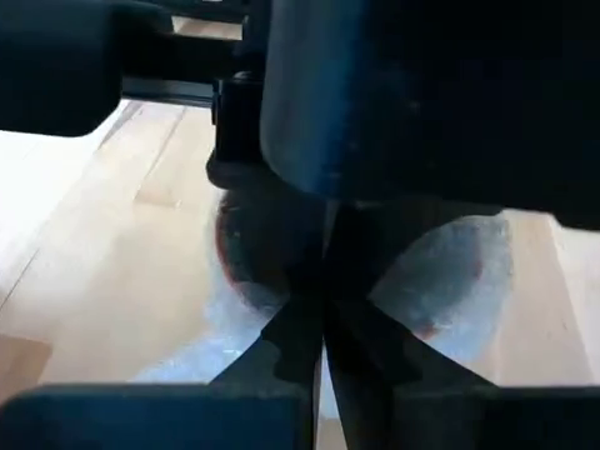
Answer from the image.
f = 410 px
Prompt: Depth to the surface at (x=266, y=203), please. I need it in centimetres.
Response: That's 11.5 cm.

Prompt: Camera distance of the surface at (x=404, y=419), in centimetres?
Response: The camera is 5.4 cm from the surface at (x=404, y=419).

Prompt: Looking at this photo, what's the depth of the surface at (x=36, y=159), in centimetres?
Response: About 27.9 cm.

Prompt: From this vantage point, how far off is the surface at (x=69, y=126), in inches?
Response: About 3.5 in from the camera.

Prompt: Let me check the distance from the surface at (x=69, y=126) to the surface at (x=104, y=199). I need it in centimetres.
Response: approx 18.8 cm

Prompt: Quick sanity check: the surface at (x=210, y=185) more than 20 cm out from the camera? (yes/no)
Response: Yes.

